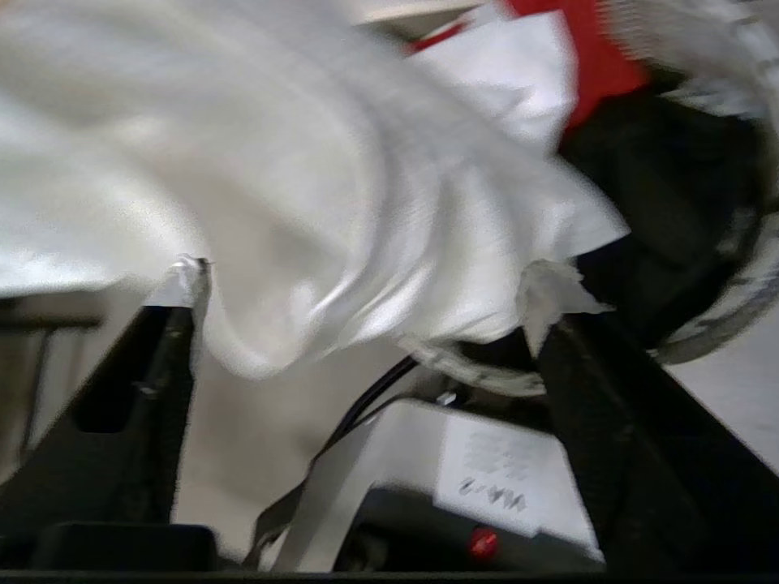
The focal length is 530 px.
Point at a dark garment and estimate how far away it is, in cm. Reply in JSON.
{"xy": [673, 159], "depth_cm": 40.3}
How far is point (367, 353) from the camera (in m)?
0.899
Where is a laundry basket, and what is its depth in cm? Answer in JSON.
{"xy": [705, 39], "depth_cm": 41.8}
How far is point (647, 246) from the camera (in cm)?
40.5
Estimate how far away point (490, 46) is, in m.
0.410
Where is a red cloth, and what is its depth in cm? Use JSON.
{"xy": [611, 75], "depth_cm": 45.2}
